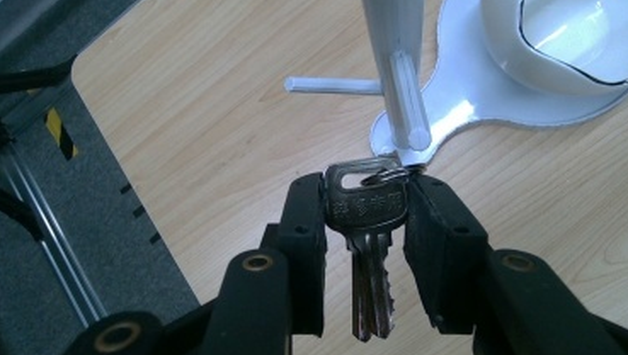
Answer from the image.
Question: Estimate the camera's range to the keys at (366, 235). Measure in metres. No need to be exact. Answer in JSON.
Answer: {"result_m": 0.10}

Question: between the surface at (108, 214) and the surface at (606, 274) which is further from camera
Answer in JSON.
Answer: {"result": "surface at (108, 214)"}

Question: what is distance of the surface at (33, 131) to the camera
Measure in metres. No need to be exact. Answer in JSON.
Answer: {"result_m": 1.22}

Question: Relative to the camera, is the surface at (586, 135) nearer than the surface at (11, 301)? Answer in JSON.
Answer: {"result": true}

Question: how far apart the keys at (366, 235) and the surface at (11, 301)
Measure in metres. No need to be exact. Answer in JSON.
Answer: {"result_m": 1.48}

Question: does the camera sit more than 0.7 metres from the surface at (506, 208)
Answer in JSON.
Answer: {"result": false}

Question: What depth does the camera see the surface at (591, 221) at (metres)? No need to be exact. Answer in JSON.
Answer: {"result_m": 0.28}

